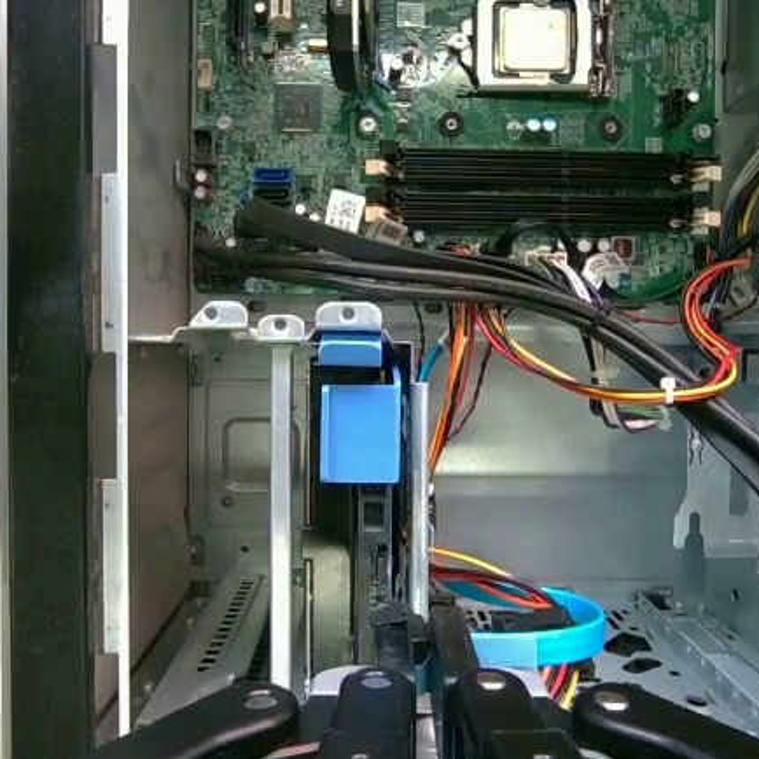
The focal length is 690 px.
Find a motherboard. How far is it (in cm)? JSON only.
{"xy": [424, 88], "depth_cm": 32.4}
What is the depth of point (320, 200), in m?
0.33
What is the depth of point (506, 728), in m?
0.10
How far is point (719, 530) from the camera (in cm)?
29.0
